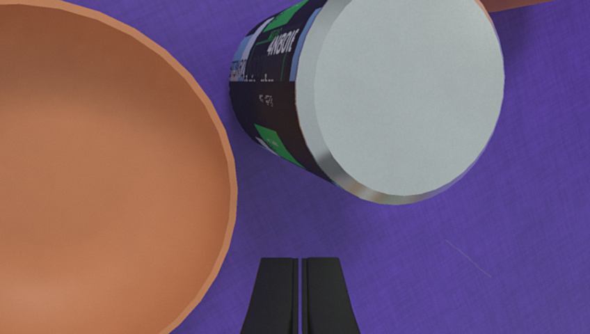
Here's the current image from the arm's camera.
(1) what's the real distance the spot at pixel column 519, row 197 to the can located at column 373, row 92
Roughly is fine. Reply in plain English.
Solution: About 21 cm.
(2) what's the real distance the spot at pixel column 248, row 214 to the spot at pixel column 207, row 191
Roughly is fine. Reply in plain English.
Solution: About 4 cm.
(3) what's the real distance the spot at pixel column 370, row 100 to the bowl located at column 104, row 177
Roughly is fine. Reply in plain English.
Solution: About 14 cm.
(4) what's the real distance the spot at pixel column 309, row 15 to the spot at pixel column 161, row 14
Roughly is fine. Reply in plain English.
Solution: About 11 cm.
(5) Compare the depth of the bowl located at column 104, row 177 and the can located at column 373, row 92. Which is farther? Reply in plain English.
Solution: That would be the bowl.
